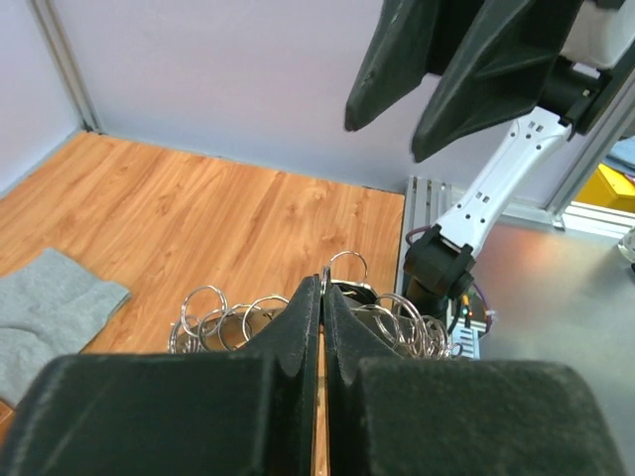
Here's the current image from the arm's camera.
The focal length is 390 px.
the spot at pixel column 275, row 287 depth estimate - 23.9 in
the spot at pixel column 308, row 296 vs the spot at pixel column 156, row 179 nearer camera - The spot at pixel column 308, row 296
depth of the spot at pixel column 595, row 40 - 13.5 in
spatial distance the spot at pixel column 586, row 84 to the spot at pixel column 275, row 287 - 19.0 in
the spot at pixel column 586, row 84 observed depth - 17.3 in
